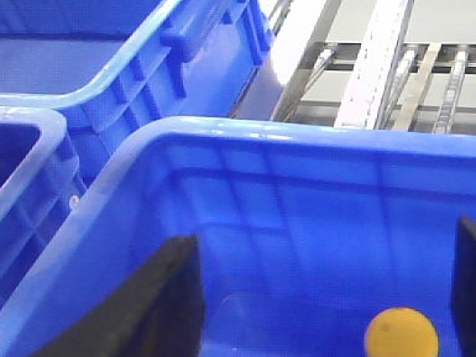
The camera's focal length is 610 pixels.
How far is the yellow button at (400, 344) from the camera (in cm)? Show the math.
Real size ≈ 3.8 cm
Edges: (365, 344), (438, 344)
Size in the image = 438 - 365 = 73 px
Depth = focal length * real size / size in the image = 610 * 3.8 / 73 = 31.8 cm
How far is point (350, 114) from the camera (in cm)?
58.4
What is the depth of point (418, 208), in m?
0.34
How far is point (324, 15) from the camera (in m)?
0.75
